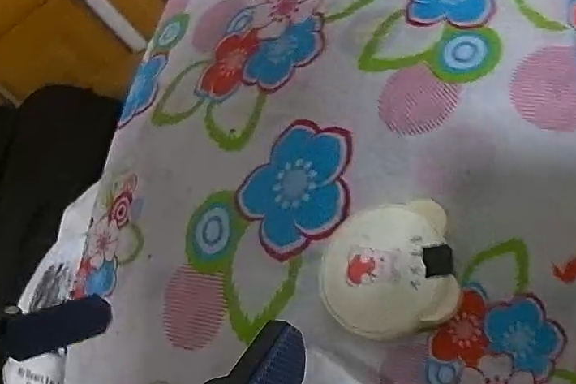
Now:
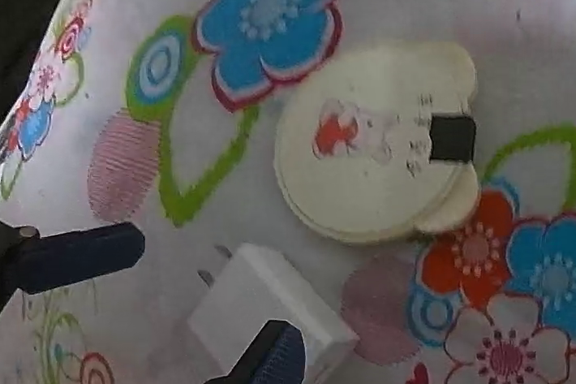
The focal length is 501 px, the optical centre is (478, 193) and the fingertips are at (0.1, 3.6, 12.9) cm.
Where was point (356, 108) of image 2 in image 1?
[371, 250]
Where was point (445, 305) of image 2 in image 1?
[450, 368]
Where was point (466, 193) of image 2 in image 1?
[452, 294]
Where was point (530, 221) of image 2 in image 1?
[497, 305]
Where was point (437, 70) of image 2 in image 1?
[421, 217]
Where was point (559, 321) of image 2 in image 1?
[526, 365]
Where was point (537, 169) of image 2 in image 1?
[495, 271]
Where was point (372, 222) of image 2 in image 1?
[394, 322]
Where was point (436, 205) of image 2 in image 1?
[434, 305]
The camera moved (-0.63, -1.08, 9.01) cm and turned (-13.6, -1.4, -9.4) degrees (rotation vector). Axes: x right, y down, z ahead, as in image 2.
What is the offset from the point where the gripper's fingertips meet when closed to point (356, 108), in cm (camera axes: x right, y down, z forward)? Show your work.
In image 1: (371, 250)
Lens distortion: small
Corrected for the turn = (371, 250) rotated by (13.6, 1.4, 9.4) degrees = (385, 114)
Parallax in x = 385 - 356 = 29 px
Pixels from centre = 385 - 478 = -93 px
Depth = (focal length * move right - pixels from centre * move ahead) / parallax = (501 * (-0.63) - (-93) * 9.01) / 29 = (-315.63 - (-837.93)) / 29 = 522.3 / 29 = 18.0 cm
Right of the camera = (x - centre x) * depth / focal length = (356 - 478) * 18.0 / 501 = -4.4 cm
Down from the camera = (y - centre y) * depth / focal length = (108 - 193) * 18.0 / 501 = -3.1 cm
From the fingertips = (right, down, depth) - fingertips = (-4.4, -3.1, 18.0) - (0.1, 3.6, 12.9) = (-4.5, -6.7, 5.1) cm
Between the fingers? no
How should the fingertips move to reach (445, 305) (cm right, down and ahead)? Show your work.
In image 1: (450, 368)
Lens distortion: too large to triangulate
Depth ≈ 16.1 cm
Right of the camera = (x - centre x) * depth / focal length = (445 - 478) * 16.1 / 501 = -1.1 cm
Down from the camera = (y - centre y) * depth / focal length = (305 - 193) * 16.1 / 501 = 3.6 cm
From the fingertips = (right, down, depth) - fingertips = (-1.1, 3.6, 16.1) - (0.1, 3.6, 12.9) = (-1.2, 0.0, 3.2) cm
Between the fingers? no
